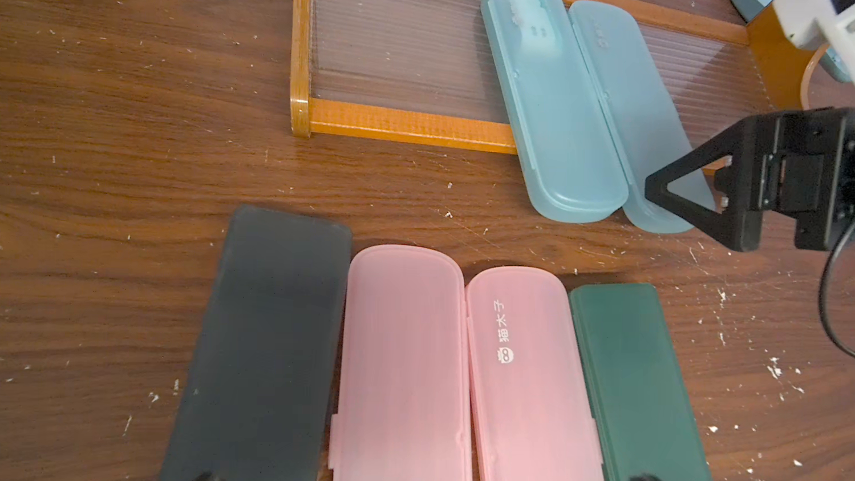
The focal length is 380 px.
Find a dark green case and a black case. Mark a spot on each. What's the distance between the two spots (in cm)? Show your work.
Dark green case: at (632, 379), depth ~ 25.3 cm
Black case: at (271, 345), depth ~ 20.0 cm
Difference in the image plane ~ 21.7 cm
Depth difference = 25.3 - 20.0 = 5.3 cm
Straight-line distance = sqrt(difference in the image plane**2 + depth difference**2) = sqrt(21.7**2 + 5.3**2) = 22.3 cm
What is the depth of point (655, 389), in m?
0.255
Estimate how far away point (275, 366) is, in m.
0.197
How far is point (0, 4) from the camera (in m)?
0.249
